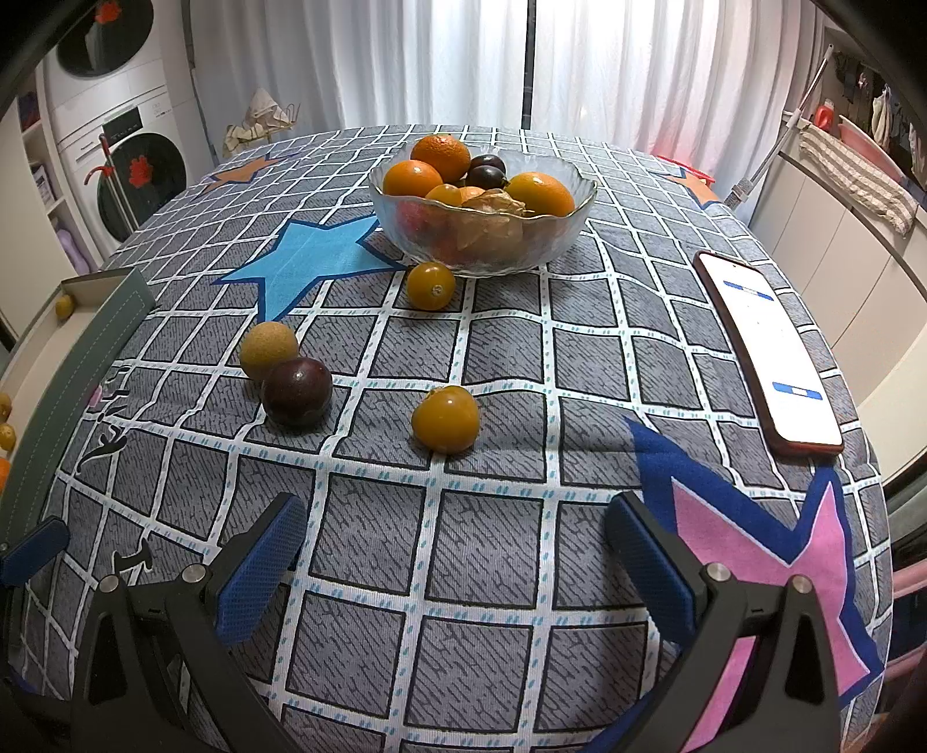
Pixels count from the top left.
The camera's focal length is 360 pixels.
Suppose a calibration error shifted a marker from the small orange fruit at pixel [446, 418] to the dark plum. In which direction is the shift, left or right?
left
With the gripper at the image centre, which of its sides is more likely to bump the dark plum, right or left?
left
If I put my fingers on the right side of the small orange fruit at pixel [446, 418], from the camera's view, are they between the small orange fruit at pixel [446, 418] and the tan round fruit at pixel [269, 349]?
no
